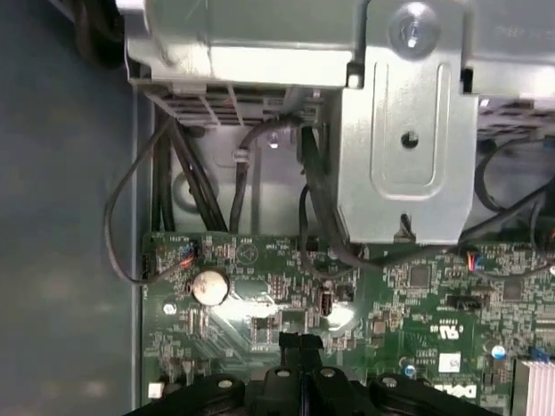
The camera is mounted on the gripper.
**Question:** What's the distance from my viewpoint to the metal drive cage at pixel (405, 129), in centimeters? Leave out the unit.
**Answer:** 12.2

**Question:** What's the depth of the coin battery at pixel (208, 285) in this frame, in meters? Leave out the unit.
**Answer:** 0.200

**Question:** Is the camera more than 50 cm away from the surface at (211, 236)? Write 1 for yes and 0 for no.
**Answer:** 0

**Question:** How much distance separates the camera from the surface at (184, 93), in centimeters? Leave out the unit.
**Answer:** 14.2

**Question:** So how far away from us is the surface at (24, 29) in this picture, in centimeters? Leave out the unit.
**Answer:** 10.5

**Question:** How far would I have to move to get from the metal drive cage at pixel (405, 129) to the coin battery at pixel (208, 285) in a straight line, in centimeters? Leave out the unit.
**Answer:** 13.5

